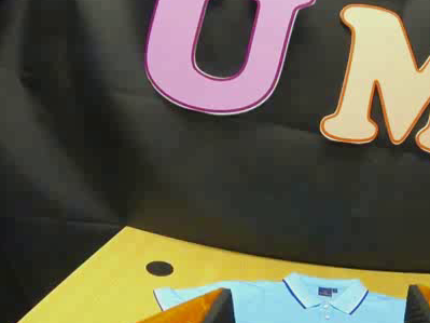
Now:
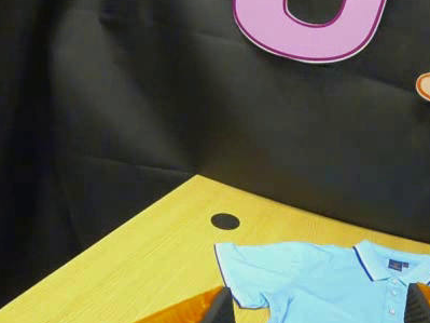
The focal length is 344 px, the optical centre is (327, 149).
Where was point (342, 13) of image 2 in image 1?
[246, 65]
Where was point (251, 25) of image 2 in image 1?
[163, 81]
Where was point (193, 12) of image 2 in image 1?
[108, 68]
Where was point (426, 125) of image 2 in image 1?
[334, 162]
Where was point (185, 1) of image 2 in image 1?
[100, 58]
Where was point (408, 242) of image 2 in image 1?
[334, 269]
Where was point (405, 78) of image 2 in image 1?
[310, 121]
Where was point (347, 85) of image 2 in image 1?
[257, 132]
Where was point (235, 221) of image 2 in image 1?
[169, 268]
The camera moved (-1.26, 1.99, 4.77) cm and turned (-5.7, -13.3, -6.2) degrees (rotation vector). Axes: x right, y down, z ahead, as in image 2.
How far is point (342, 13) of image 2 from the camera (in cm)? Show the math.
In image 1: (246, 65)
Lens distortion: too large to triangulate
Depth ≈ 56.5 cm
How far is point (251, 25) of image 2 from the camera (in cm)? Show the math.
In image 1: (163, 81)
Lens distortion: too large to triangulate
Depth ≈ 59.6 cm
